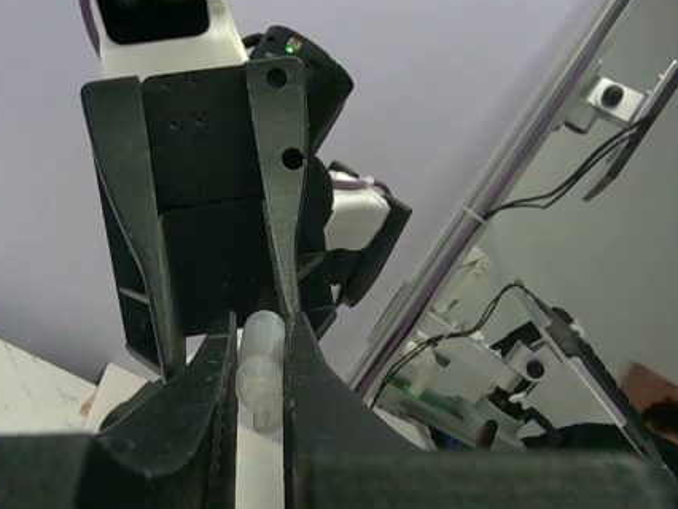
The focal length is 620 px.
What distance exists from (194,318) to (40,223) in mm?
585

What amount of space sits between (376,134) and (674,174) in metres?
2.192

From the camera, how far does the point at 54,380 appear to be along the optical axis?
0.703m

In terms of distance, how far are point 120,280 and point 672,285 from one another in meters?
2.857

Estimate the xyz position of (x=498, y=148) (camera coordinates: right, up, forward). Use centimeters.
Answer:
(20.0, 13.3, 79.6)

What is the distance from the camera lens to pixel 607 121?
2.555 ft

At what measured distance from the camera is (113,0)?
0.742ft

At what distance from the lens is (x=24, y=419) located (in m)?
0.614

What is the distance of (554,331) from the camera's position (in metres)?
0.656

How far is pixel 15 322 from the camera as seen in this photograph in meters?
0.754

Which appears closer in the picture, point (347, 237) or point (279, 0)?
point (347, 237)

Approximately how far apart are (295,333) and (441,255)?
2.266ft

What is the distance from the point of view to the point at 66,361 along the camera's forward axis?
77.9cm

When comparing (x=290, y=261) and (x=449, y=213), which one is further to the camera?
(x=449, y=213)

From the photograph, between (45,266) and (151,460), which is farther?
(45,266)

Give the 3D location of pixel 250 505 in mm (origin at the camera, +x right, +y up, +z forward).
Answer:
(-102, -288, 706)

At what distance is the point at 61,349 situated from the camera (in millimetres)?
774

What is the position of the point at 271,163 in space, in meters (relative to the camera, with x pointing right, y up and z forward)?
(-0.024, 0.032, 0.214)

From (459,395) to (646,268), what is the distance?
1577 mm

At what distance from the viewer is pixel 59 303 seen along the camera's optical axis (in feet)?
2.491

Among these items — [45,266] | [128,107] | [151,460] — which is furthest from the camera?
[45,266]

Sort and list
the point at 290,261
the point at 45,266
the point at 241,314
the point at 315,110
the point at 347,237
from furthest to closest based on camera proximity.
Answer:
the point at 45,266, the point at 347,237, the point at 315,110, the point at 241,314, the point at 290,261

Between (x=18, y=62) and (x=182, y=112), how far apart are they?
1.883ft
